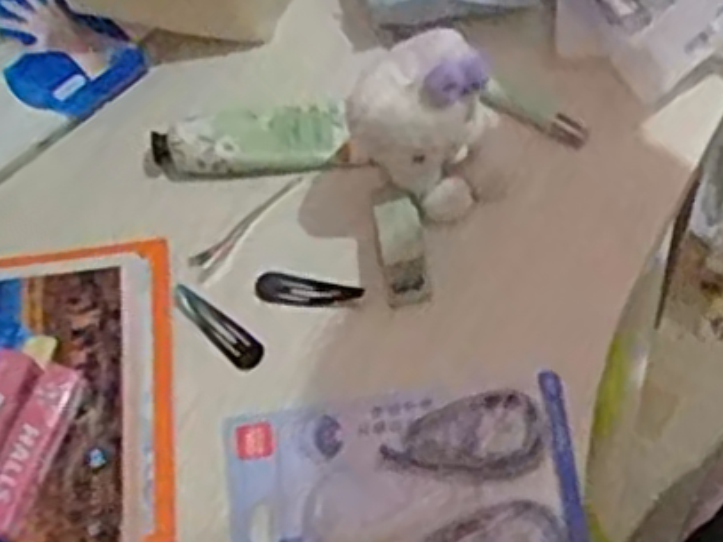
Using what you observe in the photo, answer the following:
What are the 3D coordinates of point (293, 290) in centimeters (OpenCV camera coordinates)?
(-3.8, 1.2, 68.1)

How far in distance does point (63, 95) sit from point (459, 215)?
0.831 feet

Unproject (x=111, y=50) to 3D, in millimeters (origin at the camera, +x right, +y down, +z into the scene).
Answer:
(-147, -130, 726)

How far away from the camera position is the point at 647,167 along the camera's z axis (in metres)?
0.69

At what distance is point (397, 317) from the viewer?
2.186ft

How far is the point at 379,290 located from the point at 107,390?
162 millimetres

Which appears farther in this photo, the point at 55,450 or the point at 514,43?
the point at 514,43

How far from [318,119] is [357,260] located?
96mm

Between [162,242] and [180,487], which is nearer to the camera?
[180,487]

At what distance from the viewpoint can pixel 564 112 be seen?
0.70m

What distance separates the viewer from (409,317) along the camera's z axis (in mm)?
666

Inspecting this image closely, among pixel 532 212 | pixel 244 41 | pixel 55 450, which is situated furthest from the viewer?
pixel 244 41

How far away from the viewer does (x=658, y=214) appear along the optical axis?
677 millimetres

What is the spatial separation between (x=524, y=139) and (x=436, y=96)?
0.10m

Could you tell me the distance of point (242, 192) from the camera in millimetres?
708

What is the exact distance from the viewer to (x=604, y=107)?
27.73 inches

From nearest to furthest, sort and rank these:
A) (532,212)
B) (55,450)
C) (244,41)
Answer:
1. (55,450)
2. (532,212)
3. (244,41)

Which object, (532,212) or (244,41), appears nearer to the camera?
(532,212)

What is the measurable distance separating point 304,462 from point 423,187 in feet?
0.57

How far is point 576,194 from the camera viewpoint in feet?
2.27

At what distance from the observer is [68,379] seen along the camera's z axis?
64.3cm

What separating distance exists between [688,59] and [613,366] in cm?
19.0

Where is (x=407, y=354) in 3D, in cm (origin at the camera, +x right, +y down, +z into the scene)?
(2.7, 4.8, 65.5)
